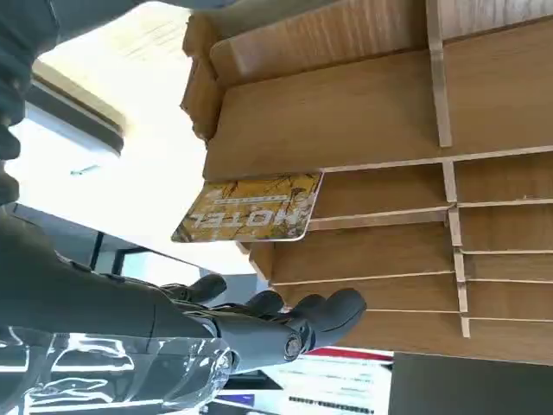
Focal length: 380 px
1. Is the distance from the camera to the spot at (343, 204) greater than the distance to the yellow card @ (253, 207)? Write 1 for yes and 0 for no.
1
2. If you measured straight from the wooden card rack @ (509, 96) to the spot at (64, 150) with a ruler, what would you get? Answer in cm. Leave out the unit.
27.4
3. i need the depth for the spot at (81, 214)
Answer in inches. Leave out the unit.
18.7
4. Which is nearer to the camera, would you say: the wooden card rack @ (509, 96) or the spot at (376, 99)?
wooden card rack @ (509, 96)
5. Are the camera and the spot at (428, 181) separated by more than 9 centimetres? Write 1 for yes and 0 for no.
1
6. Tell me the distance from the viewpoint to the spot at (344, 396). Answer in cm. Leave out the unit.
684.2
